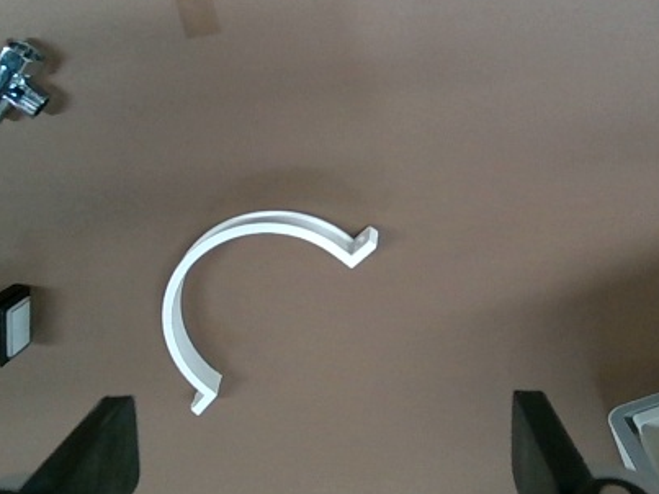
[INFO] EE vertical move in image to aim at the small valve fitting near x=10, y=84: up
[INFO] gripper lateral delta to the small valve fitting near x=10, y=84: 21.9 cm left
[INFO] hand lateral shift for the curved white clip near x=174, y=290: 12.8 cm left
[INFO] the small valve fitting near x=10, y=84 distance along gripper axis: 24.7 cm
